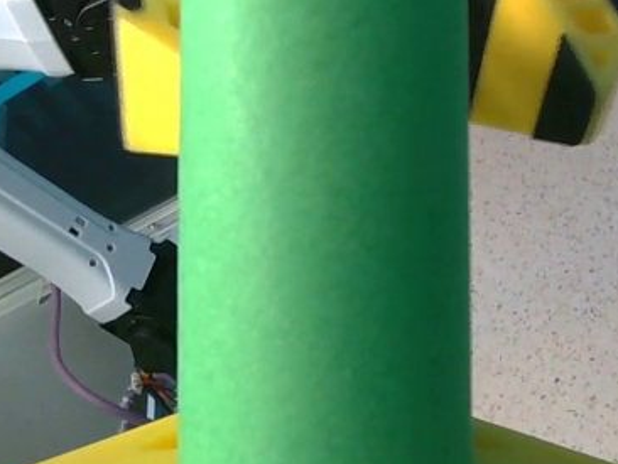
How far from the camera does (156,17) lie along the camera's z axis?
0.456 ft

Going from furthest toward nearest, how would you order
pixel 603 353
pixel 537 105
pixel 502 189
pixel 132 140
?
1. pixel 502 189
2. pixel 603 353
3. pixel 537 105
4. pixel 132 140

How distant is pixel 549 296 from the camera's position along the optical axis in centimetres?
52.1

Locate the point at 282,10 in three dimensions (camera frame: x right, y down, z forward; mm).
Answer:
(-2, -18, 53)

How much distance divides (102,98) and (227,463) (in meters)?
0.781

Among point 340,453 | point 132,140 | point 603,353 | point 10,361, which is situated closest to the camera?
point 340,453

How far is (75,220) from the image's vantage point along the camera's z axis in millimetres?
488

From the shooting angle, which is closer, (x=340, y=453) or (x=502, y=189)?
(x=340, y=453)

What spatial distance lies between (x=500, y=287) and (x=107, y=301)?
314mm

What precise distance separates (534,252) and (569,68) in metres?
0.417

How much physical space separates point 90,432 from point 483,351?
15.99 inches

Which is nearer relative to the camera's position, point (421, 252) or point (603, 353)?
point (421, 252)

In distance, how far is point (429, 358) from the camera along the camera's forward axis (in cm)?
5.5

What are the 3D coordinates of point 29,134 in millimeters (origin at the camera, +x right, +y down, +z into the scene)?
(-339, -119, 792)

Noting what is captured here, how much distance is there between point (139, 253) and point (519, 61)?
39.3cm

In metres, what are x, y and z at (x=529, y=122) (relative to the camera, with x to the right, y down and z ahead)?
(0.060, -0.030, 0.179)

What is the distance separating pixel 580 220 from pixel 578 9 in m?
0.417

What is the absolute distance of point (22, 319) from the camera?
87.8 centimetres

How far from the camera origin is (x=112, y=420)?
26.57 inches

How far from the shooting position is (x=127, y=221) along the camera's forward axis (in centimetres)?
89.8

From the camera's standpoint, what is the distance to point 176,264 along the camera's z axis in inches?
21.22

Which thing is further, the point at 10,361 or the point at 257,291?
the point at 10,361

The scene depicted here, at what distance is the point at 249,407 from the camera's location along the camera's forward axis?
2.12 inches
